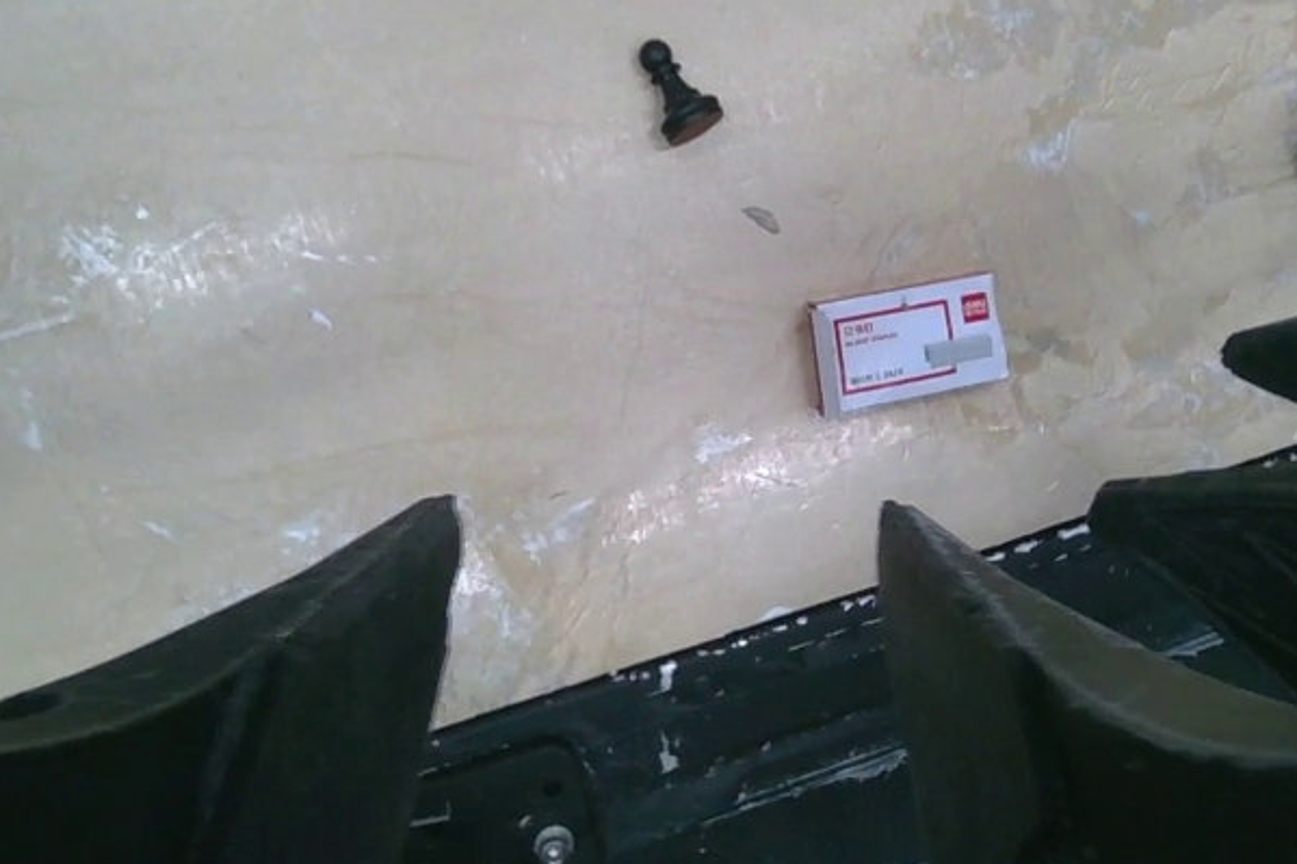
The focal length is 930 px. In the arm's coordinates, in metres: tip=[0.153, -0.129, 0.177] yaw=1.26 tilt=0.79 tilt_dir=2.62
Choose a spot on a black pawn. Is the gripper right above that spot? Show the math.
Black pawn: pixel (693, 109)
Spot straight below the gripper: (581, 399)
Error right in the picture ≈ 0.033 m
Error up in the picture ≈ 0.094 m
Picture right, in the arm's axes = (cos(yaw), sin(yaw)) = (cos(1.26), sin(1.26)) = (0.306, 0.952)
Picture up, in the arm's axes = (-sin(yaw), cos(yaw)) = (-0.952, 0.306)
Move = error right × picture right + error up × picture up = 0.033 × (0.306, 0.952) + 0.094 × (-0.952, 0.306) = (-0.079, 0.060) m
Target = tip + move = (0.153, -0.129) + (-0.079, 0.060) = (0.074, -0.069) m
Distance to move = √((-0.079)² + 0.060²) = 0.099 m
Lined up (within 0.02 m)? 0.099 ≥ 0.02, so no
